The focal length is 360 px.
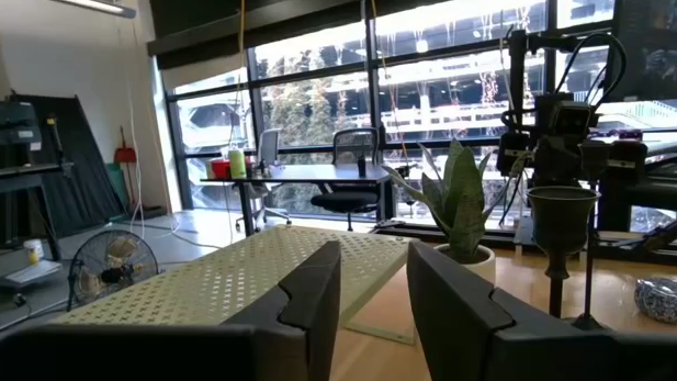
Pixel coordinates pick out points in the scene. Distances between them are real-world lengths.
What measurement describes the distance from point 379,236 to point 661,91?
1198 millimetres

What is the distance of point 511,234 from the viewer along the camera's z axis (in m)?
0.766

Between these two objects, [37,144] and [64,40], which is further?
[64,40]

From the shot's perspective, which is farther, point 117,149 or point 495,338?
point 117,149

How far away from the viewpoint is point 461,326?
0.068 meters

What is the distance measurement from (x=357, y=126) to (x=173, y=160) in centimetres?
280.8

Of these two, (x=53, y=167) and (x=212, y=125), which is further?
(x=212, y=125)

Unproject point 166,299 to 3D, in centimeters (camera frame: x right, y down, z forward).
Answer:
(-15.1, 9.6, 31.0)

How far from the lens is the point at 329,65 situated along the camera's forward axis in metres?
3.816

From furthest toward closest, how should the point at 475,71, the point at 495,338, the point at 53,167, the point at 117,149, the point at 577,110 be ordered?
the point at 117,149
the point at 475,71
the point at 53,167
the point at 577,110
the point at 495,338

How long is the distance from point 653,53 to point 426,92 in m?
2.457

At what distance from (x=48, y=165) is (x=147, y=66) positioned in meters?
2.425

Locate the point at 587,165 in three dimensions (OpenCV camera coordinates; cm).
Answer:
(33.0, -3.3, 46.5)

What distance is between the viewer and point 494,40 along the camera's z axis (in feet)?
10.116

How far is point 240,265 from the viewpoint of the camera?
37.4cm

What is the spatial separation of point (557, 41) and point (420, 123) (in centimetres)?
234.5

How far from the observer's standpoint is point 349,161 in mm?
3420

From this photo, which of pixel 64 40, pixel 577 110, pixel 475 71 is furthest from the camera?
pixel 64 40

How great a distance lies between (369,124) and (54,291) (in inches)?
122.62

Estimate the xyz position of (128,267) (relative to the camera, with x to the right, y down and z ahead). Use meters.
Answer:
(-1.340, 0.492, 2.255)

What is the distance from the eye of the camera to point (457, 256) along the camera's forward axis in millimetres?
512

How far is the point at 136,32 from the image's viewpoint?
4785 mm

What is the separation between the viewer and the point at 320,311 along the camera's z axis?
0.223 feet
